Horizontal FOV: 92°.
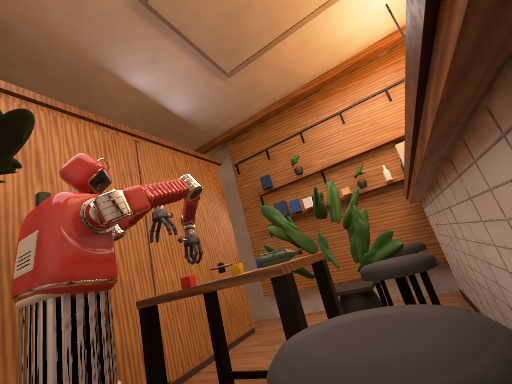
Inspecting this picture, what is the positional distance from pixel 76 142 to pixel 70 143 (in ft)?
0.177

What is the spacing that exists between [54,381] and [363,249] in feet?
6.609

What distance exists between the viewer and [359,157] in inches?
131.90

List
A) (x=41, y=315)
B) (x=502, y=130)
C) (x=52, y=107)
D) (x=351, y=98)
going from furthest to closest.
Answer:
(x=351, y=98), (x=52, y=107), (x=41, y=315), (x=502, y=130)

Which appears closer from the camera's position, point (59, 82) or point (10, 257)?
point (10, 257)

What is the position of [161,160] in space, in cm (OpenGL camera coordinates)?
(-114.1, 38.0, -300.1)

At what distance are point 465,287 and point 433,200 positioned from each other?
926 mm

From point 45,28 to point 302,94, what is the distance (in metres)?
2.890

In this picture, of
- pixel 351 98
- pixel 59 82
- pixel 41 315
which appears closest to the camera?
pixel 41 315

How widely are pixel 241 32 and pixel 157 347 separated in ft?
8.942

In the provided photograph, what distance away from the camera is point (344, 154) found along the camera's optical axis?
3.456 meters

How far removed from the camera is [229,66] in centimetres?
287.6

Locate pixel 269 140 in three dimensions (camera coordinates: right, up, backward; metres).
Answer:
(0.223, 0.850, -4.101)

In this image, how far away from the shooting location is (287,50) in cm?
294.4

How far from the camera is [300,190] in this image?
3720 mm

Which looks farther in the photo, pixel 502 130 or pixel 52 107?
pixel 52 107

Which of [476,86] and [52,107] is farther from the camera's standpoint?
[52,107]

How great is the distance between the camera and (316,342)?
44.8 cm

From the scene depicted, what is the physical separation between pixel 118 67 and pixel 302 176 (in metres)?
2.574

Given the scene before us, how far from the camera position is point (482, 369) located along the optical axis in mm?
264

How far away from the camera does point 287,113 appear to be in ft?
13.095

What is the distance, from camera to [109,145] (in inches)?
97.35

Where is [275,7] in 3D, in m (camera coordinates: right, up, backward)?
(0.184, 1.741, -2.345)
